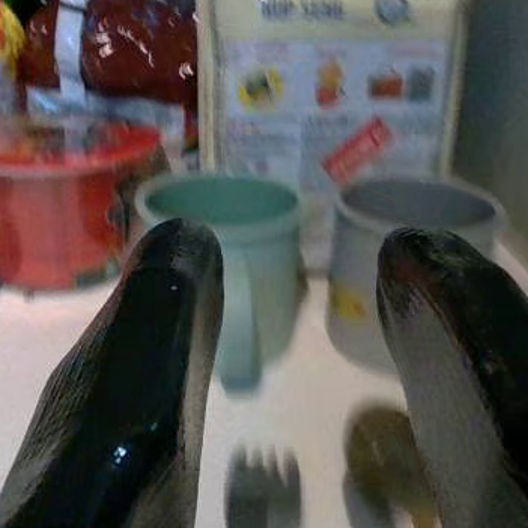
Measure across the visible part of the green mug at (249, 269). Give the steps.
Physical span ≈ 9.7 cm
Opposite edges: (201, 173), (287, 343)
Span in pixels = √((287 − 201)² + (343 − 173)²) = 191 px
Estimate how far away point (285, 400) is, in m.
0.267
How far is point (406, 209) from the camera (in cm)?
30.9
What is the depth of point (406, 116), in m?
0.328
